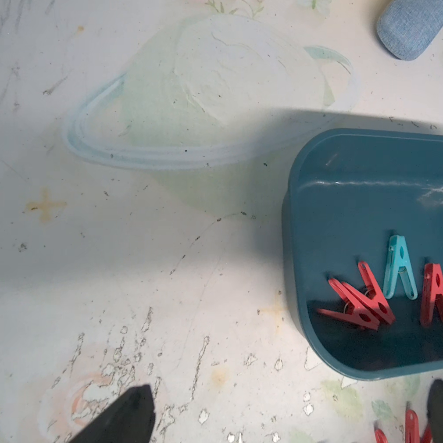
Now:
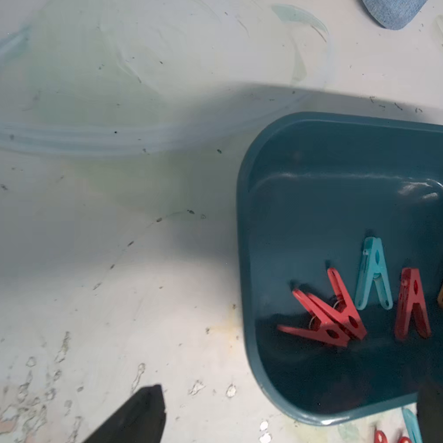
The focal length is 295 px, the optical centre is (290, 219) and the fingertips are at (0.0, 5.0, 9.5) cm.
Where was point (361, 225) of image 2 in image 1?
[387, 225]
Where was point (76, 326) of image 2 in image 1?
[157, 303]
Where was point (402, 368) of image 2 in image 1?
[429, 348]
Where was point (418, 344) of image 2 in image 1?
out of view
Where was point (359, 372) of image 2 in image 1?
[390, 349]
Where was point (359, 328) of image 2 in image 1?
[388, 314]
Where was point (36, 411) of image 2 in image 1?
[127, 370]
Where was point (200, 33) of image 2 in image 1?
[249, 71]
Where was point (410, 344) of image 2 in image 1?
[435, 330]
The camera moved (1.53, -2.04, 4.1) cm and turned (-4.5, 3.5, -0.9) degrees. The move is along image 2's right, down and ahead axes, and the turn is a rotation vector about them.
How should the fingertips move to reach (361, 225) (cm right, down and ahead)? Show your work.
In image 1: (387, 225)
Lens distortion: small
Corrected for the turn = (387, 225) rotated by (4.5, -3.5, 0.9) degrees = (368, 203)
Disparity in y = 203 - 225 = -22 px
Pixels from centre = 203 - 219 = -16 px
Depth = (focal length * move down - pixels from centre * move ahead) / disparity = (295 * (-2.04) - (-16) * 4.1) / (-22) = (-601.8 - (-65.6)) / (-22) = -536.2 / (-22) = 24.4 cm
Right of the camera = (x - centre x) * depth / focal length = (361 - 290) * 24.4 / 295 = 5.9 cm
Down from the camera = (y - centre y) * depth / focal length = (225 - 219) * 24.4 / 295 = 0.5 cm
From the fingertips = (right, down, depth) - fingertips = (5.9, 0.5, 24.4) - (0.0, 5.0, 9.5) = (5.9, -4.5, 14.9) cm
Between the fingers? no
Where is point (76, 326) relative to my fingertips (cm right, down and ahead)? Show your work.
In image 1: (157, 303)
Lens distortion: small
Corrected for the turn = (157, 303) rotated by (4.5, -3.5, 0.9) degrees = (136, 278)
Disparity in x = 136 - 76 = 60 px
Pixels from centre = 136 - 290 = -154 px
Depth = (focal length * move right - pixels from centre * move ahead) / disparity = (295 * 1.53 - (-154) * 4.1) / 60 = (451.35 - (-631.4)) / 60 = 1082.75 / 60 = 18.0 cm
Right of the camera ~ -13.0 cm
Down from the camera ~ 6.0 cm
From the fingertips = (right, down, depth) - fingertips = (-13.0, 6.0, 18.0) - (0.0, 5.0, 9.5) = (-13.0, 1.0, 8.5) cm
Between the fingers? no
